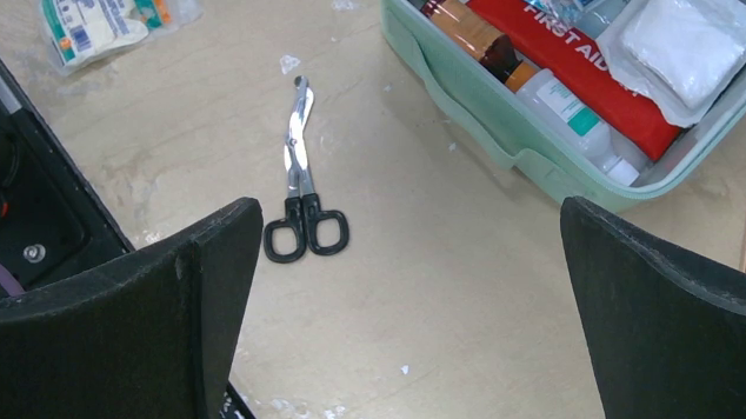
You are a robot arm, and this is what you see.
Is the black-handled metal scissors located at <298, 172> to your left, gripper-wise?
=> yep
How far does the hand need to go straight ahead to be even with the black-handled metal scissors located at <298, 172>?
=> 6.1 inches
